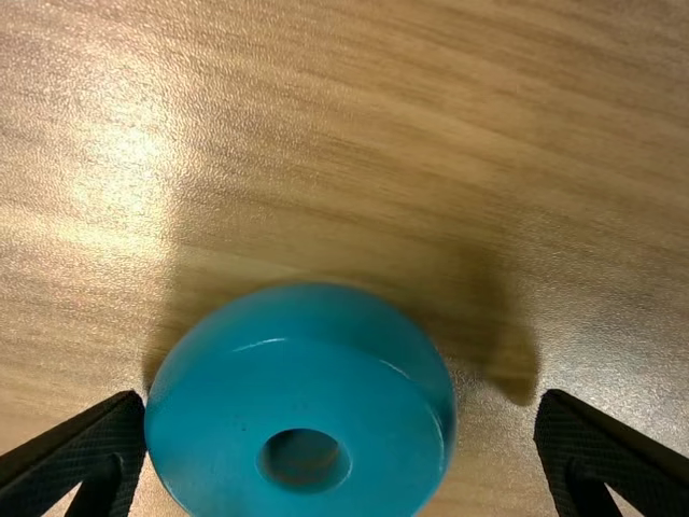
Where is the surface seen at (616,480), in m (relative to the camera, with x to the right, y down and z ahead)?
(0.045, 0.036, 0.067)

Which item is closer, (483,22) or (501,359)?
(483,22)

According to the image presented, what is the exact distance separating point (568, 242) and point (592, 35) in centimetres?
3.7

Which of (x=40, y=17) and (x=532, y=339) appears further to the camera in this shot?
(x=532, y=339)

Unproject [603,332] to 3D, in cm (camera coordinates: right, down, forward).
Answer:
(5.8, 1.6, 9.1)

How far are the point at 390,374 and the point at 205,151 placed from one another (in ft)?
0.17

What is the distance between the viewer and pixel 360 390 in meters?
0.07

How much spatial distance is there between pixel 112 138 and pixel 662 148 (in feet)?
0.33

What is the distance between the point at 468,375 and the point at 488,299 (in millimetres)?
20

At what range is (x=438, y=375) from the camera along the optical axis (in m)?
0.08

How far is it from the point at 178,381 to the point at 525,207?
0.07m

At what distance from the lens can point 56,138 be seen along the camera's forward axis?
75 mm

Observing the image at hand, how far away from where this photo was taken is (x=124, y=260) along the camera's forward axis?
8.5cm

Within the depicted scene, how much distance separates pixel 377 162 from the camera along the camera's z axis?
76mm

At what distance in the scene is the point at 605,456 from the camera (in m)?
0.07

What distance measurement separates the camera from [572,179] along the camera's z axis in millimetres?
77

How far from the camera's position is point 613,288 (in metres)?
0.09

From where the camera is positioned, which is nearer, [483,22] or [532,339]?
[483,22]

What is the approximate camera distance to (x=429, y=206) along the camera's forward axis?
80 millimetres

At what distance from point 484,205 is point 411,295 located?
0.02 meters

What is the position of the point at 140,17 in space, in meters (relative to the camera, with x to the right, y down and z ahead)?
(-0.032, -0.039, 0.067)
